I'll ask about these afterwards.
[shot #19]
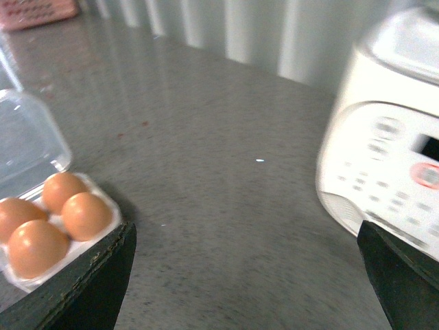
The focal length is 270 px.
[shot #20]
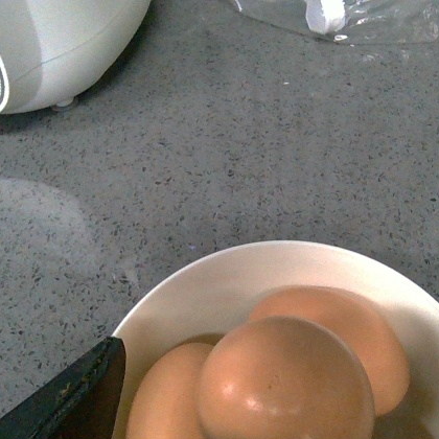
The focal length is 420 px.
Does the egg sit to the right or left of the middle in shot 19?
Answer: Left.
